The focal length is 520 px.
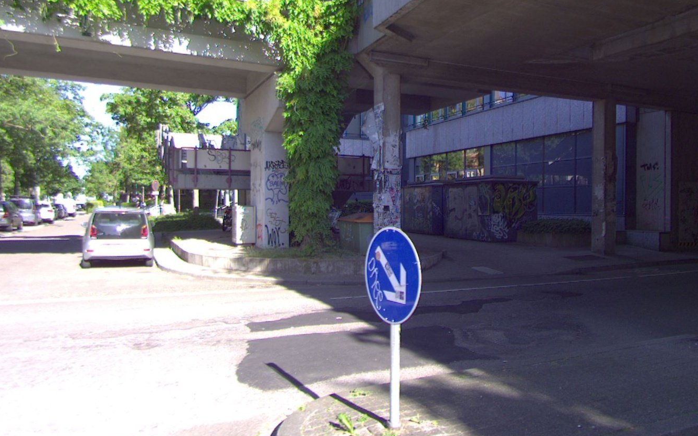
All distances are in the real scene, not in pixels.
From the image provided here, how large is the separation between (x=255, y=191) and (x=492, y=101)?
1444cm

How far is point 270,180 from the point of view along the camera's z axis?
14.0m

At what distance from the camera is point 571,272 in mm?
12155

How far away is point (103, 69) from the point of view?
566 inches

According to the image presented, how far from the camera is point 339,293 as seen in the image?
361 inches

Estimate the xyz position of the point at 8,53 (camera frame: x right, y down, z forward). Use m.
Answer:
(-8.60, -4.01, 13.55)

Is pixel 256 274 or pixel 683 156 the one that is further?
pixel 683 156

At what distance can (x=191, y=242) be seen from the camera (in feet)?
49.5

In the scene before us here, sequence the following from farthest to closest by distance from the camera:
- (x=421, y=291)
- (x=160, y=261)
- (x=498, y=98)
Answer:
1. (x=498, y=98)
2. (x=160, y=261)
3. (x=421, y=291)

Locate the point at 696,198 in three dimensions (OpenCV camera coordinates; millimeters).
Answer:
(12105, -652, 17312)

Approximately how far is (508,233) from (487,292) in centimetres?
908

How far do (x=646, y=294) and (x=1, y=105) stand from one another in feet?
113

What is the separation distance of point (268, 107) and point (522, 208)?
989 centimetres

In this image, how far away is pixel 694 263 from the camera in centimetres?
1337

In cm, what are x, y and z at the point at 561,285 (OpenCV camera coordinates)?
(420, 128, 1000)

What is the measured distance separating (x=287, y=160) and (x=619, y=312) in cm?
763

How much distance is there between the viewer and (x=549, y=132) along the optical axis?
68.2 ft

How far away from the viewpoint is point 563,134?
2021 centimetres

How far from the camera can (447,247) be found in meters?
15.0

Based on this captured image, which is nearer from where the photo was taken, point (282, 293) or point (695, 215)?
point (282, 293)

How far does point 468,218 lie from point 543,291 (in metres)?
9.46

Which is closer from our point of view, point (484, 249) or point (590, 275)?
point (590, 275)

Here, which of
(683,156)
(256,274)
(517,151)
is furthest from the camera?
(517,151)
